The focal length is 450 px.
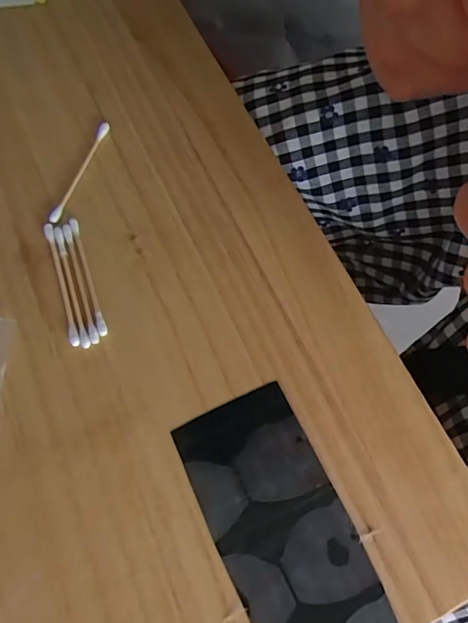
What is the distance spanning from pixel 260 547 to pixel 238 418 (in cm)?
5.9

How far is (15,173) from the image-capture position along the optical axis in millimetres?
267

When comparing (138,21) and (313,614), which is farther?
(138,21)

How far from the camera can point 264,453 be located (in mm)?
222

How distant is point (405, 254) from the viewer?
0.35 metres

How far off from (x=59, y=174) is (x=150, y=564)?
0.716 ft

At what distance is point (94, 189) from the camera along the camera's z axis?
0.26m

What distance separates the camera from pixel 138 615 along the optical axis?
0.20 m

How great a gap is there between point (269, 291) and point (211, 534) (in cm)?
12.6

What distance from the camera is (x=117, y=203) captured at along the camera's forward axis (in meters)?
0.26

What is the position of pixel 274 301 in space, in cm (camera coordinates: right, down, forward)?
(2.2, -0.6, 24.7)

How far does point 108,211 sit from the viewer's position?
0.26 meters

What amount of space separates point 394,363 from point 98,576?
177 mm

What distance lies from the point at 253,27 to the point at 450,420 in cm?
65.3

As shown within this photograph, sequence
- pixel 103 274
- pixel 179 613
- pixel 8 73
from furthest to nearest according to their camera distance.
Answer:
pixel 8 73 → pixel 103 274 → pixel 179 613

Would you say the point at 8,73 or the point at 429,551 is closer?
the point at 429,551

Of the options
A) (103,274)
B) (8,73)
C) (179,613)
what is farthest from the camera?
(8,73)

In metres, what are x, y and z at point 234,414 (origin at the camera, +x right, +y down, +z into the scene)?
(0.000, 0.052, 0.228)

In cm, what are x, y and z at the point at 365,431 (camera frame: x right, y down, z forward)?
(6.6, 6.1, 22.7)

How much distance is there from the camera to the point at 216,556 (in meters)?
0.21

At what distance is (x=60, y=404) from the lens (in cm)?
22.6

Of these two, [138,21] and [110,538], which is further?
[138,21]

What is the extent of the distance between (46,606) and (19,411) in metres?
0.09
